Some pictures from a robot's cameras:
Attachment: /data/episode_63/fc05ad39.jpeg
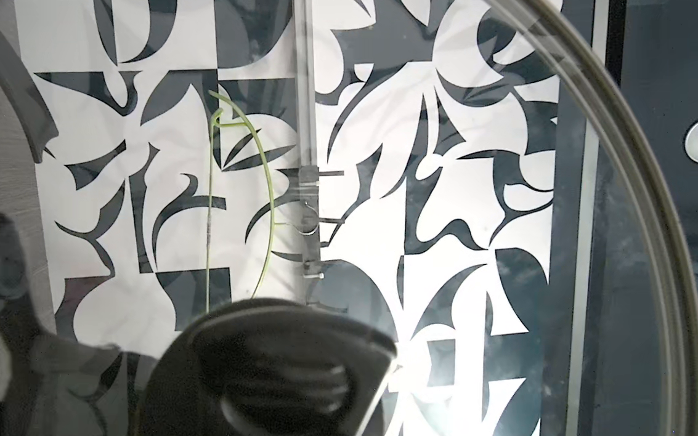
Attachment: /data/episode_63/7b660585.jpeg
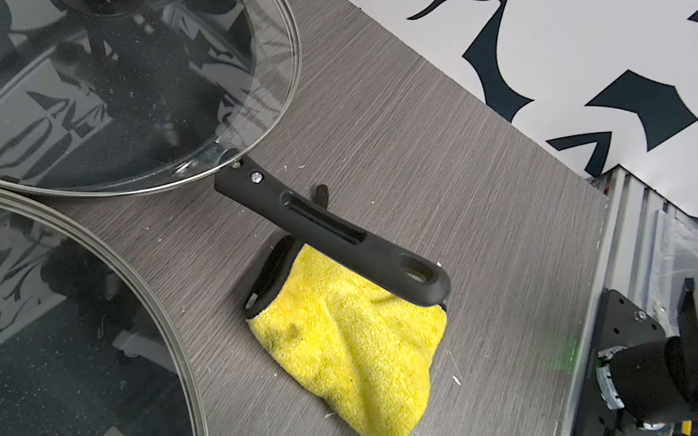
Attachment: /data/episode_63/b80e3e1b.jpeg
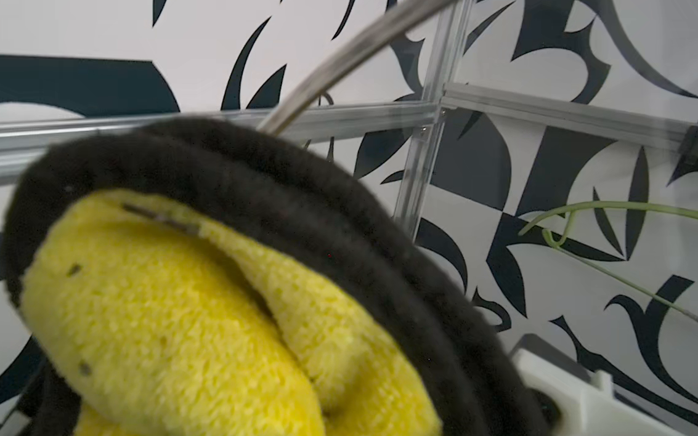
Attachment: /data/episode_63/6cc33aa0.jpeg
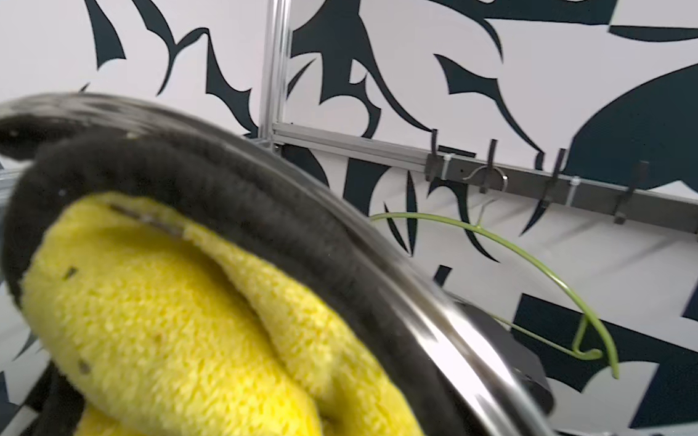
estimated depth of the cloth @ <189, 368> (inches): 2.5
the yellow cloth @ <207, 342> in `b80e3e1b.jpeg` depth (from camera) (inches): 2.6
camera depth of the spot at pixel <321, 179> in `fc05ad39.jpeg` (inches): 29.2
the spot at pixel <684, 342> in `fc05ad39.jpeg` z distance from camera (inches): 6.1
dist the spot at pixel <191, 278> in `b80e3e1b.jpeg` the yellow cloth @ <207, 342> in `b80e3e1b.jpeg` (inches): 0.4
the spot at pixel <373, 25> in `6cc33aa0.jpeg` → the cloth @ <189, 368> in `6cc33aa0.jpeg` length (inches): 26.9
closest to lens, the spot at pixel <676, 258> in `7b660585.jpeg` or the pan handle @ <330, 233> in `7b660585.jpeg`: pan handle @ <330, 233> in `7b660585.jpeg`
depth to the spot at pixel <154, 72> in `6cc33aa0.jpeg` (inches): 21.6
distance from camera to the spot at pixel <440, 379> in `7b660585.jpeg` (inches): 14.7
